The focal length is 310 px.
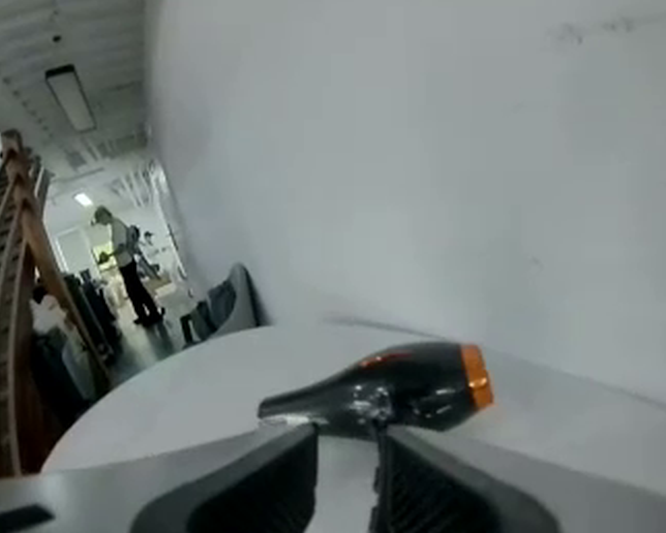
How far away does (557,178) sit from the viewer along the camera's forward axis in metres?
0.220

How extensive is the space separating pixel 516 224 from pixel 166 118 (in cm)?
215.1

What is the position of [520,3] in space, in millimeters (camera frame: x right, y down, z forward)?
(147, -216, 182)

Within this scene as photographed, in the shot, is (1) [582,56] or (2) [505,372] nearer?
(1) [582,56]

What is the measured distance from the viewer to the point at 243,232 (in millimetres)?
1074

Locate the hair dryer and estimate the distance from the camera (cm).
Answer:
[398,387], 24.1 cm

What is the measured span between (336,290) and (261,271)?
492mm

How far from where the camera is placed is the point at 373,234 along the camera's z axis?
466 mm

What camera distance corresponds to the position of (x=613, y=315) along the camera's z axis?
0.210 meters

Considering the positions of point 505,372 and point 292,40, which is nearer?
point 505,372

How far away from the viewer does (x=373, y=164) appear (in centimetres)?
40.7

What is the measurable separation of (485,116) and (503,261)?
0.477ft

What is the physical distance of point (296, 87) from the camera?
0.493 m

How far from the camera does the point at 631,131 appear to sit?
0.513 ft

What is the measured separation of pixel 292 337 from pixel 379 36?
1.638ft

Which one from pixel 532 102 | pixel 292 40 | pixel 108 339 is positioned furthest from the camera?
pixel 108 339

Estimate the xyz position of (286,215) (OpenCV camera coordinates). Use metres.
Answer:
(-0.108, -0.117, 0.712)

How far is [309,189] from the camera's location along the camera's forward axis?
0.580m
